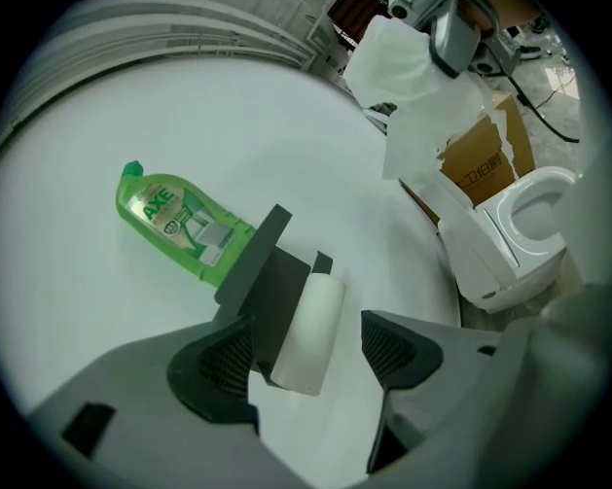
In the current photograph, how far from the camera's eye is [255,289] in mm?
189

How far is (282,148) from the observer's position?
0.338 metres

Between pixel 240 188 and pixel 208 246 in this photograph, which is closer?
pixel 208 246

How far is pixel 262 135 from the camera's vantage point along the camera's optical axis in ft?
1.061

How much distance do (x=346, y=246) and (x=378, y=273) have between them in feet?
0.347

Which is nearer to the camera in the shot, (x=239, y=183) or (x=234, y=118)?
(x=239, y=183)

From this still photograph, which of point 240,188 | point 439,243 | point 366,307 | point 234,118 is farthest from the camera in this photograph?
point 439,243

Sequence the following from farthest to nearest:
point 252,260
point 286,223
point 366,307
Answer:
point 366,307 → point 286,223 → point 252,260

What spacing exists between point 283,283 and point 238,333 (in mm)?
150

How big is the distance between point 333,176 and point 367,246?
0.713ft

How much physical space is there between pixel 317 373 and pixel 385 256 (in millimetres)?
341

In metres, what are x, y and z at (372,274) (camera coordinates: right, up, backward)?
(0.148, -0.068, -0.309)

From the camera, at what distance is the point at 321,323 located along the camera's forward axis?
0.121m

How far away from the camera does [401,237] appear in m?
0.449

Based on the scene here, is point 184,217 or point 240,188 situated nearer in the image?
point 184,217

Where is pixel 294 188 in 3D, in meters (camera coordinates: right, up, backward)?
(-0.025, 0.120, -0.298)

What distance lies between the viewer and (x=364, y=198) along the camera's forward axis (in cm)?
42.2

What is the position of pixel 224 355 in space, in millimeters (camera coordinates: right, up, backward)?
(-35, -48, -50)

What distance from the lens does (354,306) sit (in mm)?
254

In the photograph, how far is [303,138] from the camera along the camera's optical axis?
410 millimetres

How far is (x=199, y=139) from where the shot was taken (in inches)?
9.10

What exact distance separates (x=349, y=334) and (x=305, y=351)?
16.0 centimetres

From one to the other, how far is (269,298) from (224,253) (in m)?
0.091
